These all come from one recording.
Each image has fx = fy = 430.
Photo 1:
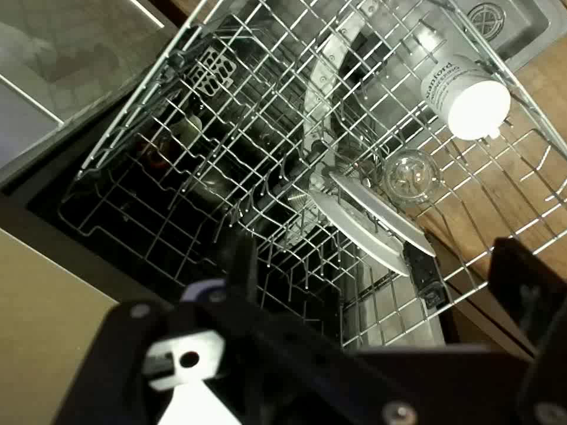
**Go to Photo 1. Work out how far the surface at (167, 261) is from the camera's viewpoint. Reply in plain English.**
I'd say 69.8 cm.

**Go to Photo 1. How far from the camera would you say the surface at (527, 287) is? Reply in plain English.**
13.1 cm, roughly.

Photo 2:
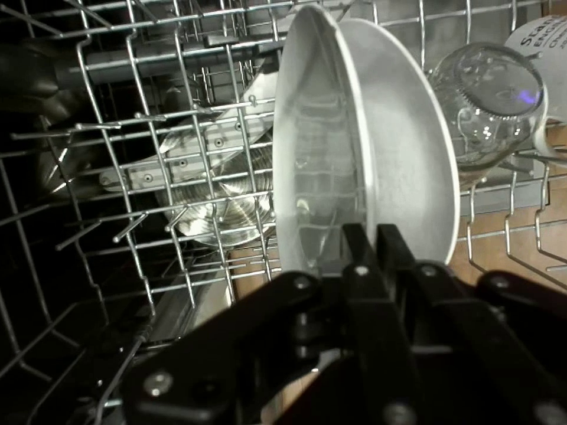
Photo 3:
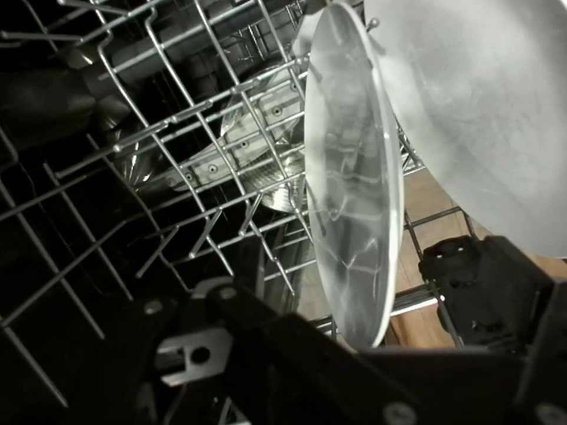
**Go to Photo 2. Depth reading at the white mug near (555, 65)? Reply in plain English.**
It's about 31.7 cm away.

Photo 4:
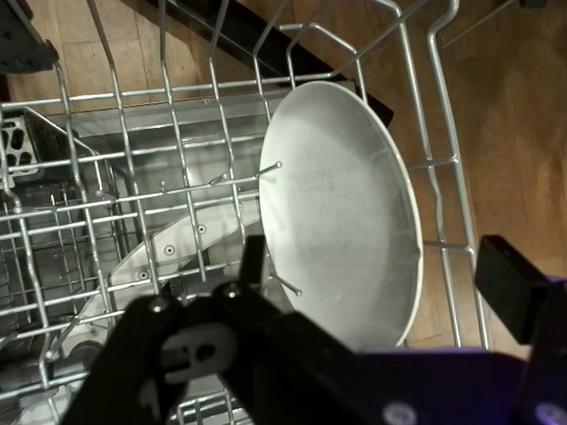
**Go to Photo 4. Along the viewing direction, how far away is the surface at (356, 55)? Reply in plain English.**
It's roughly 36.2 cm from the lens.

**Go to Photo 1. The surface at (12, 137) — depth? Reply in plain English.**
Its depth is about 54.8 cm.

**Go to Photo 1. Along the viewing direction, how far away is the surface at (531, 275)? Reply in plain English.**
I'd say 13.0 cm.

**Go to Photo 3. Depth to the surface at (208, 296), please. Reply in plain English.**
Roughly 11.6 cm.

